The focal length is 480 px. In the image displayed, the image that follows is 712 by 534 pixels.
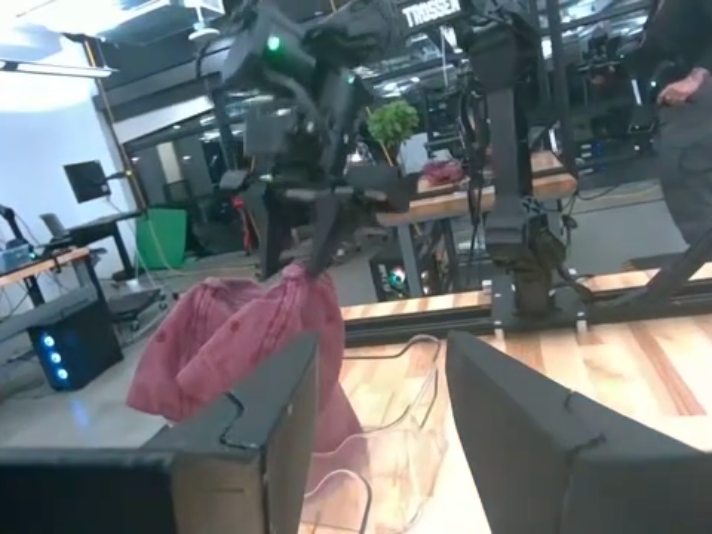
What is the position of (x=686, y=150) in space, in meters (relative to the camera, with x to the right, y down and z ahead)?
(1.316, -0.465, 1.944)

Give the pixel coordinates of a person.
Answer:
(694, 89)

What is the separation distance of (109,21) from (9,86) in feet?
3.68

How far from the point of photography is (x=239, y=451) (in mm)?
56

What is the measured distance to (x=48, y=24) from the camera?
13.742ft

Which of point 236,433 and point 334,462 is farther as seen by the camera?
point 334,462

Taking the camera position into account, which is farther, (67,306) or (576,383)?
(67,306)

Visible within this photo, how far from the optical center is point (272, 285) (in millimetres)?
432

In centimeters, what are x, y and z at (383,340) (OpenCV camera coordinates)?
(4.3, 11.7, 76.4)

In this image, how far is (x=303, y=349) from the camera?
0.10 metres

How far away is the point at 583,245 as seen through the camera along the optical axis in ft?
9.88

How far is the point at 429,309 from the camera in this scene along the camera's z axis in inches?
33.85

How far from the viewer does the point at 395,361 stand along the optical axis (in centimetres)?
69.7

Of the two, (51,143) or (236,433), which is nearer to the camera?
(236,433)

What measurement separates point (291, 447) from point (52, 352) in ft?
12.36

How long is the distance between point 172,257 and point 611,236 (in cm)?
408.5

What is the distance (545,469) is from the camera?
0.07 metres

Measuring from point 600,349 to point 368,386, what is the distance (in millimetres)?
293
